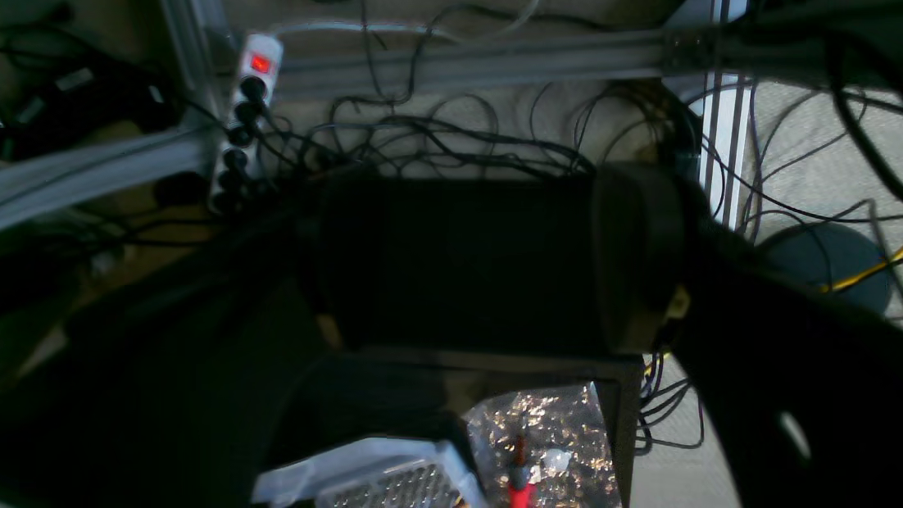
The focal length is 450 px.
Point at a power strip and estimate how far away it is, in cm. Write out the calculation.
Position in the image: (238, 177)
Opposite edges: (232, 214), (265, 35)
Apparent span = sqrt((265 - 232)^2 + (214 - 35)^2) = 182 px
Physical span: about 28.9 cm
Depth = focal length * physical span / apparent span = 450 * 28.9 / 182 = 71.5 cm
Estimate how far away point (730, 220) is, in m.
0.711
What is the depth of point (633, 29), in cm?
66.1
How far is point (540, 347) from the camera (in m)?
0.306
